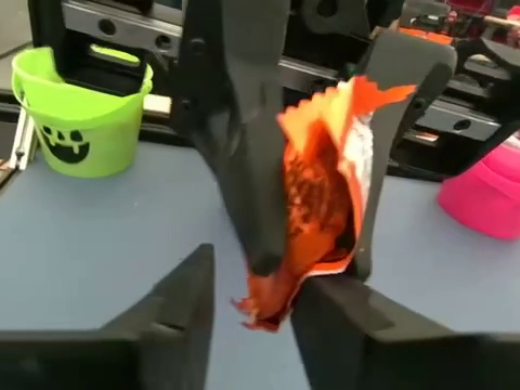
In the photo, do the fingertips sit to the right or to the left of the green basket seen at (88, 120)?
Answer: right
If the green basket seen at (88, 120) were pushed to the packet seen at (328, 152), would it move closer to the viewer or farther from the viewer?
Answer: closer
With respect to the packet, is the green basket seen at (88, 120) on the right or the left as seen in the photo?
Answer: left
